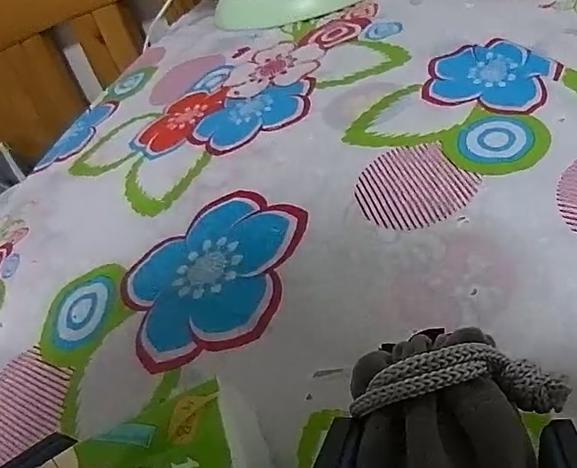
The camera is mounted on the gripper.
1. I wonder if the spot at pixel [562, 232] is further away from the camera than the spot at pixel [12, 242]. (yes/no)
no
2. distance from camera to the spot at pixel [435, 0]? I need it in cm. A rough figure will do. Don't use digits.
thirty-seven centimetres
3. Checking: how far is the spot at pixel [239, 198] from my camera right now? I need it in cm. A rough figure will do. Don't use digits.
twenty-six centimetres
